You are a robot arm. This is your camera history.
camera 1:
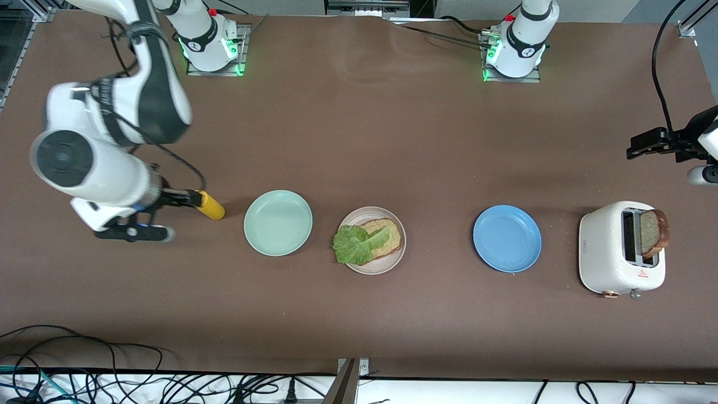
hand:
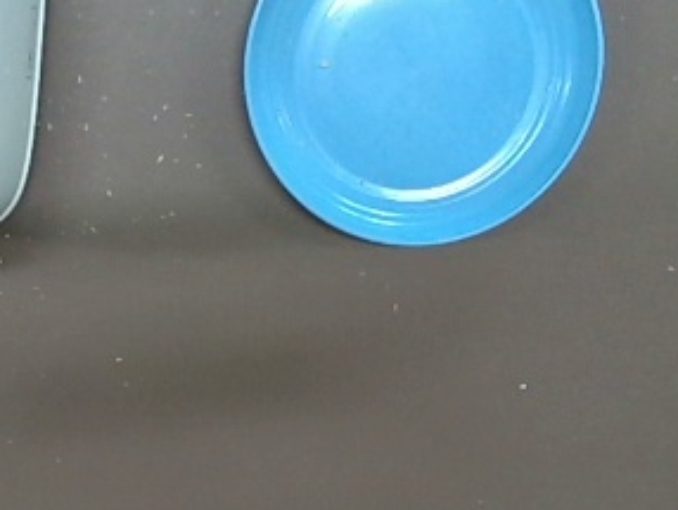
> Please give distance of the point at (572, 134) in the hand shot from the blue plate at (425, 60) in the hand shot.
9.3 centimeters
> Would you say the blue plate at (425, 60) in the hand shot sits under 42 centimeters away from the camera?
no
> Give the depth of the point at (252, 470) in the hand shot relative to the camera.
59.1 centimeters
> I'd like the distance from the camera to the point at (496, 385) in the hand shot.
60.3 centimeters
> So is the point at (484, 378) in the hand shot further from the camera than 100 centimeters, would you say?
no
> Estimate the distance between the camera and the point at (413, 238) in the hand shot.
54.6 centimeters
